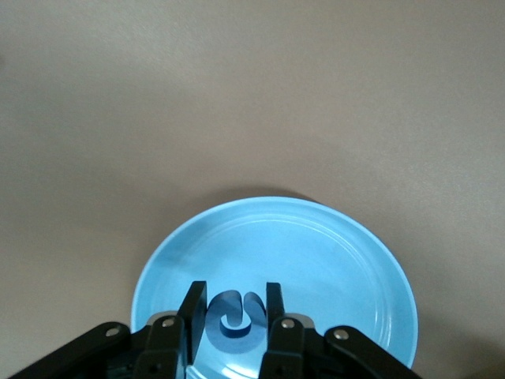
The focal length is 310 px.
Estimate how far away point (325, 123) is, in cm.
20.9
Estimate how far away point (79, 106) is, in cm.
21.6
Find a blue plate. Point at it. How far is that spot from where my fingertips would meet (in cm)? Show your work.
Where the fingertips would meet: at (235, 308), depth ≈ 16.4 cm
Blue plate: at (339, 276), depth ≈ 22.1 cm
Forward = object depth - fingertip depth = 22.1 - 16.4 = 5.7 cm
Right of the fingertips ≈ 7.2 cm
Down from the fingertips ≈ -0.2 cm
Total distance = √(forward² + right² + down²) = √(5.7² + 7.2² + (-0.2)²) = 9.2 cm
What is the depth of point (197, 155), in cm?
21.8
